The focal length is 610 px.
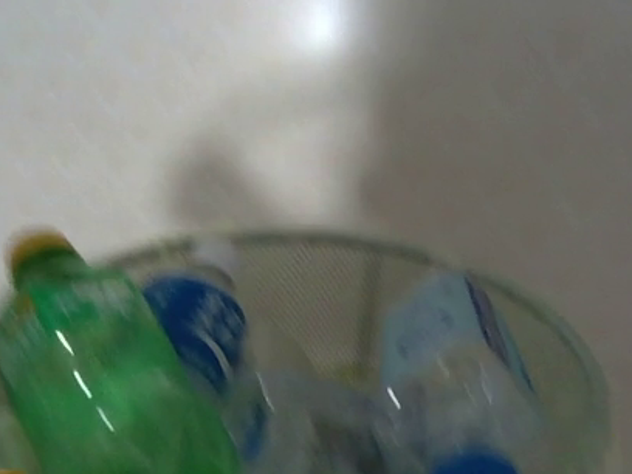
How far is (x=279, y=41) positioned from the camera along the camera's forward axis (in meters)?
0.48

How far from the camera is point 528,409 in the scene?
22.8 centimetres

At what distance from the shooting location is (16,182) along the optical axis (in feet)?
2.14

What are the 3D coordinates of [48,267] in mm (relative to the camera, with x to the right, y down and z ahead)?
(-117, 13, 268)

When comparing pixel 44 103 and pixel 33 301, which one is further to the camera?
pixel 44 103

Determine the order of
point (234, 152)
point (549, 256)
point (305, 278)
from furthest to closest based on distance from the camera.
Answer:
point (234, 152)
point (549, 256)
point (305, 278)

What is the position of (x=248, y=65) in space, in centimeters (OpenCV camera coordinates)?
(-5.4, -13.8, 50.2)

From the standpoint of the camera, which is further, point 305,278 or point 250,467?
point 305,278

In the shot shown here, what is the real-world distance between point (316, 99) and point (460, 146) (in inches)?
4.69

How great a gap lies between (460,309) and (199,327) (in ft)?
0.41

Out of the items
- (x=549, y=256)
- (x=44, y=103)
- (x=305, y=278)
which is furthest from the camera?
(x=44, y=103)

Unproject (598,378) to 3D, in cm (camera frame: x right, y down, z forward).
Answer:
(11.6, 5.8, 24.3)

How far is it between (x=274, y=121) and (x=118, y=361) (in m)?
0.33

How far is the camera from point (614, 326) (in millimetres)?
463

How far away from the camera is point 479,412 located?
0.22 metres

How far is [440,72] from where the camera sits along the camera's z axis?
0.45 m

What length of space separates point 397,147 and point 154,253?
0.22 meters

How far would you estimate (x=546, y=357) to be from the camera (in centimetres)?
28.0

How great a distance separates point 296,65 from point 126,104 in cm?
17.5

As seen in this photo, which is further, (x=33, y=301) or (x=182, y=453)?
(x=33, y=301)

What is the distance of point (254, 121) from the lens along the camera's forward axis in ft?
1.70

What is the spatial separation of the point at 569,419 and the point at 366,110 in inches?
12.01

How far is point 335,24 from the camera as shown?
0.46 meters
